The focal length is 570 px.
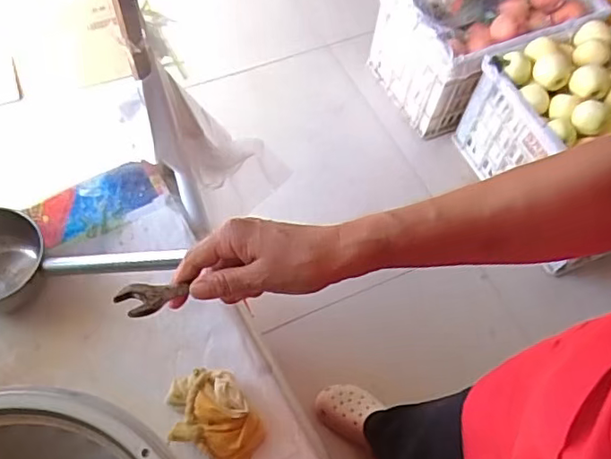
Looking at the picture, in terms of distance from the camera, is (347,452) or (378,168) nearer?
(347,452)

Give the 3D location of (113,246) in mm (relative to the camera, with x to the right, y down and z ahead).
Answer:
(-289, 26, 843)

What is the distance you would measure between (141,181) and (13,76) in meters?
1.000

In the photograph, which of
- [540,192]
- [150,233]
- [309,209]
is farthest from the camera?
[309,209]

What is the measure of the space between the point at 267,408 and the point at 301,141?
0.963m

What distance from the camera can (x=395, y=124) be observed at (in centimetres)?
171.4

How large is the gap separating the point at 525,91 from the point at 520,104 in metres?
0.031

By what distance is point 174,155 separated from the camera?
0.809 m

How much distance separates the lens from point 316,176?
1.594 m

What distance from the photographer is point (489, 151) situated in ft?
5.107

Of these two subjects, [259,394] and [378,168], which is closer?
[259,394]

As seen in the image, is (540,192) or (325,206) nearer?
(540,192)

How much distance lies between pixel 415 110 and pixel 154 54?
1.089 m

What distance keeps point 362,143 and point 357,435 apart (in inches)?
32.89

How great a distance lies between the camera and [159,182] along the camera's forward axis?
91.2 cm

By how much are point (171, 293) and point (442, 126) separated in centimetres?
139.0

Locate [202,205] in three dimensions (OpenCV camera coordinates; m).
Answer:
(-0.160, -0.037, 0.883)

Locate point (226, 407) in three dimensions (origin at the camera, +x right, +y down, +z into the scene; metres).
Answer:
(-0.097, 0.217, 0.686)

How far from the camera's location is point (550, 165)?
1.311 feet

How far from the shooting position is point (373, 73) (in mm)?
1745

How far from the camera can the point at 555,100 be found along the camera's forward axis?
1.393 metres

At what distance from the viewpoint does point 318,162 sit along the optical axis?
5.260ft

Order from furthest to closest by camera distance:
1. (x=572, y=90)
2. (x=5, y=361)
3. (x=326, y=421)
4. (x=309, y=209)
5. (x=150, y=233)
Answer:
1. (x=309, y=209)
2. (x=572, y=90)
3. (x=326, y=421)
4. (x=150, y=233)
5. (x=5, y=361)
